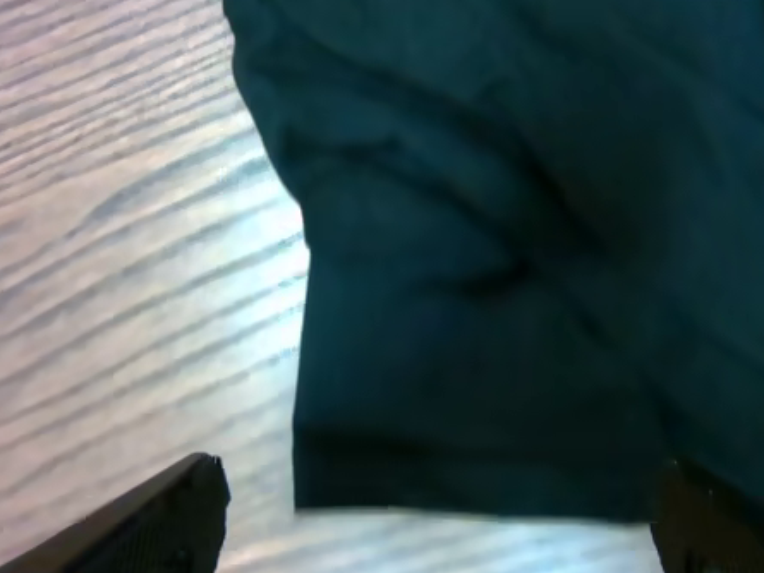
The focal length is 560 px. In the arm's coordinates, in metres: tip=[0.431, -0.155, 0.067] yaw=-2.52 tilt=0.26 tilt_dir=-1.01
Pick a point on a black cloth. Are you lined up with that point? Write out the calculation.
Black cloth: at (636, 174)
Spot straight below the gripper: (435, 362)
Offset right in the image ≈ 0.055 m
Offset up in the image ≈ 0.055 m
Image right, in the arm's axes = (cos(yaw), sin(yaw)) = (cos(-2.52), sin(-2.52)) = (-0.813, -0.582)
Image up, in the arm's axes = (-sin(yaw), cos(yaw)) = (0.582, -0.813)
Move = offset right · image right + offset up · image up = 0.055 · (-0.813, -0.582) + 0.055 · (0.582, -0.813) = (-0.013, -0.077) m
Goal = tip + move = (0.431, -0.155) + (-0.013, -0.077) = (0.418, -0.232) m
Length of the move = √((-0.013)² + (-0.077)²) = 0.078 m
Lined up (within 0.02 m)? 0.078 ≥ 0.02, so no
